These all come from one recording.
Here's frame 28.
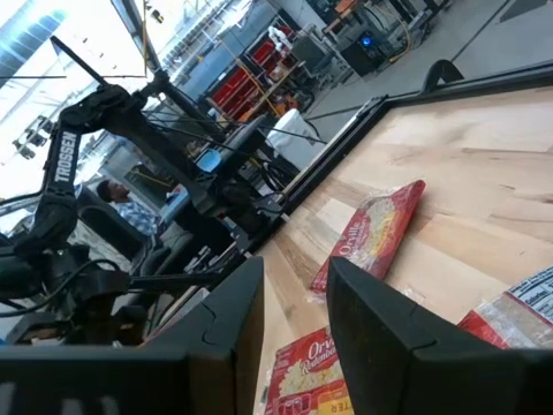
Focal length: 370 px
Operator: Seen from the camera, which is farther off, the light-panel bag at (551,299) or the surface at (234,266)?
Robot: The surface at (234,266) sits farther back.
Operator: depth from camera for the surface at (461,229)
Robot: Around 39.9 cm.
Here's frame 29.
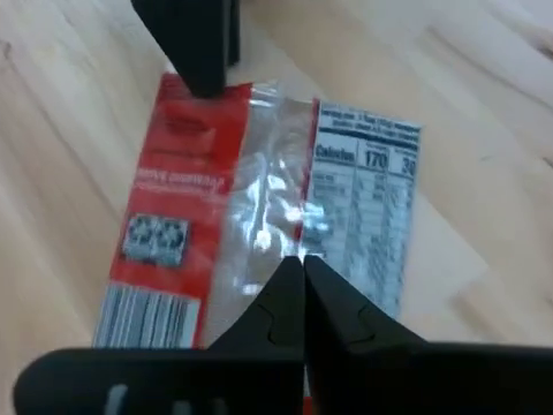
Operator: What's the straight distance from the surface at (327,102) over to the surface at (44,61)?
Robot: Approximately 12.9 cm.
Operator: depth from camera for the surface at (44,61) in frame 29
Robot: Maybe 16.3 cm.
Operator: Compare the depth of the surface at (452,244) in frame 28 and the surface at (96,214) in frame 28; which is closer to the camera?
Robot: The surface at (452,244) in frame 28 is the nearer one.
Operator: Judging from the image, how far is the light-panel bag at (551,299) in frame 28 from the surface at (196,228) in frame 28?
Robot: Roughly 135.2 cm in a straight line.
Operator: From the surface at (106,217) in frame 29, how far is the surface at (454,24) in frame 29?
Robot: The distance is about 16.0 cm.
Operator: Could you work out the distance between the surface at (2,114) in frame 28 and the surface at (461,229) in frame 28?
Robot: Around 486.1 cm, point to point.
